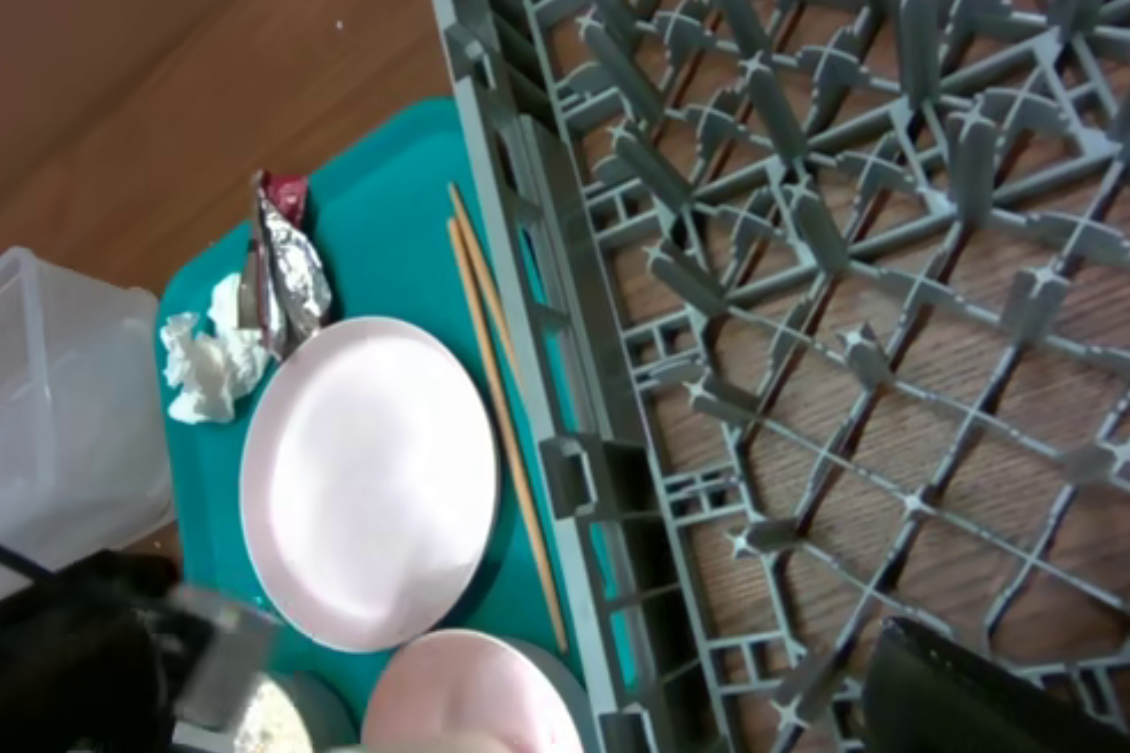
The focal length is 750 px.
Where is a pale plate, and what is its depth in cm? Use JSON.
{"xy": [368, 474], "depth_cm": 43.9}
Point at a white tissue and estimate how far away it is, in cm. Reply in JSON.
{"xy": [217, 363], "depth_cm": 48.1}
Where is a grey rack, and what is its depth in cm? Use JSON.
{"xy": [669, 742], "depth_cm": 26.5}
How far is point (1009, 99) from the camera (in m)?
0.28
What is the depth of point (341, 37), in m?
0.51
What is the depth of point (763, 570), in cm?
31.3
